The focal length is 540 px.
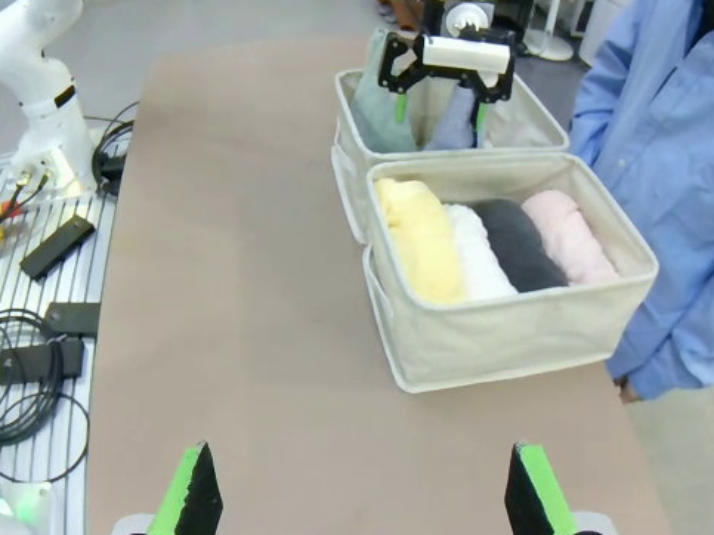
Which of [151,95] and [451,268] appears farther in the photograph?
[151,95]

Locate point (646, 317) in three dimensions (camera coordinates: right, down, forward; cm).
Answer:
(42.8, 6.6, 71.2)

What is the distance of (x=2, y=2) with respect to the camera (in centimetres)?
323.5

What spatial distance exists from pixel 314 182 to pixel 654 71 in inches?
20.67

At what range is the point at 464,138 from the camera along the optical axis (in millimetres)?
628

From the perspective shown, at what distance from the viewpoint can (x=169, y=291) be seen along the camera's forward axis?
0.644 metres

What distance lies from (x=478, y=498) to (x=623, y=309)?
0.817 ft

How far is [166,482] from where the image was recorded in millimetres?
484

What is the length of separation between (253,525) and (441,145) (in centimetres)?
47.3

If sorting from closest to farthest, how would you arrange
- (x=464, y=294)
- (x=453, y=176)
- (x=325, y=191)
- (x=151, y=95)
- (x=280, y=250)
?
(x=464, y=294), (x=453, y=176), (x=280, y=250), (x=325, y=191), (x=151, y=95)

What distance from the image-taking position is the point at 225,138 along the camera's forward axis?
0.857 meters

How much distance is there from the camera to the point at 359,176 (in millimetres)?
660

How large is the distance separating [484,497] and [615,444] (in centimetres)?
17.0

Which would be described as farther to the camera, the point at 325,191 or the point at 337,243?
the point at 325,191

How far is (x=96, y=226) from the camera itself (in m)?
0.917

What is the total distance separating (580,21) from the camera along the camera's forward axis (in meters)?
3.236

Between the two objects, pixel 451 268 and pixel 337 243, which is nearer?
pixel 451 268

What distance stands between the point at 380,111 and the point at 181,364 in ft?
1.353

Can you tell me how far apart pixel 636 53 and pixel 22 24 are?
0.968m

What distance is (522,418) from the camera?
0.548 m

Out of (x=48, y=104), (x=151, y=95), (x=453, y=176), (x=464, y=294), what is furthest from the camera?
(x=151, y=95)

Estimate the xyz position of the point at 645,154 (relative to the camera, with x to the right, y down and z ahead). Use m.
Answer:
(0.401, -0.165, 0.668)

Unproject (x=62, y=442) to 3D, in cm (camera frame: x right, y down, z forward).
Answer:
(-41.4, 23.9, 64.7)
